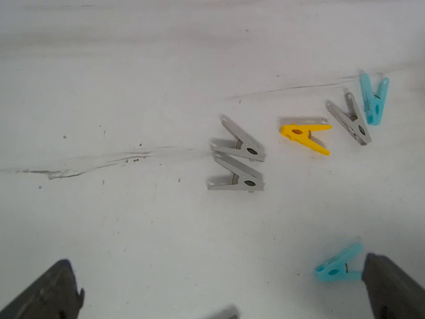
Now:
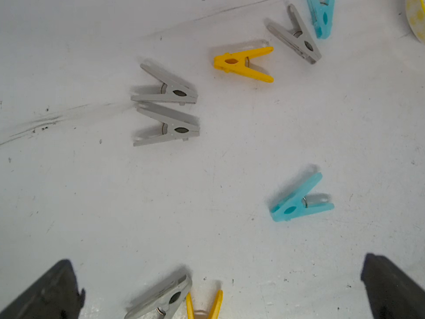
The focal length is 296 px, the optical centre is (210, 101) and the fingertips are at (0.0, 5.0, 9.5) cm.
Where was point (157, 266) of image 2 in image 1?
[211, 302]
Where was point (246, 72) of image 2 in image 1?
[307, 143]
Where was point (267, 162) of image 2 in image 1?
[316, 225]
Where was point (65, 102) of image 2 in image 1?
[155, 141]
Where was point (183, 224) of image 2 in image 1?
[238, 267]
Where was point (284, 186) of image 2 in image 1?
[328, 249]
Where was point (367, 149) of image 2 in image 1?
[403, 229]
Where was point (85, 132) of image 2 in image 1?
[168, 170]
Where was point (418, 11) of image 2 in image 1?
out of view
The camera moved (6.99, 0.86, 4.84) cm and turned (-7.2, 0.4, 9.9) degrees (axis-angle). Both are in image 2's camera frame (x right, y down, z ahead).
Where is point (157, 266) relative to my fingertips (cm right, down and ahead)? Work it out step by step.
In image 1: (211, 302)
Lens distortion: small
With the camera's turn undone = (211, 302) rotated by (7.2, -0.4, -9.9) degrees = (238, 249)
Parallax in x = 238 − 157 = 81 px
Pixels from centre = 238 − 210 = 28 px
Depth = (focal length × move right − pixels from centre × move ahead) / parallax = (296 × 6.99 − 28 × 4.84) / 81 = (2069.04 − 135.52) / 81 = 1933.52 / 81 = 23.9 cm
Right of the camera ≈ -4.3 cm
Down from the camera ≈ 12.6 cm
Offset = (right, down, depth) − fingertips = (-4.3, 12.6, 23.9) − (0.0, 5.0, 9.5) = (-4.3, 7.6, 14.4) cm
Between the fingers? no
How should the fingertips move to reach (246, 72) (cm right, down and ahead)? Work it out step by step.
In image 1: (307, 143)
Lens distortion: small
With the camera's turn undone = (307, 143) rotated by (7.2, -0.4, -9.9) degrees = (307, 89)
Parallax in x = 307 − 246 = 61 px
Pixels from centre = 307 − 210 = 97 px
Depth = (focal length × move right − pixels from centre × move ahead) / parallax = (296 × 6.99 − 97 × 4.84) / 61 = (2069.04 − 469.48) / 61 = 1599.56 / 61 = 26.2 cm
Right of the camera ≈ 3.1 cm
Down from the camera ≈ -2.4 cm
Offset = (right, down, depth) − fingertips = (3.1, -2.4, 26.2) − (0.0, 5.0, 9.5) = (3.1, -7.4, 16.7) cm
Between the fingers? no
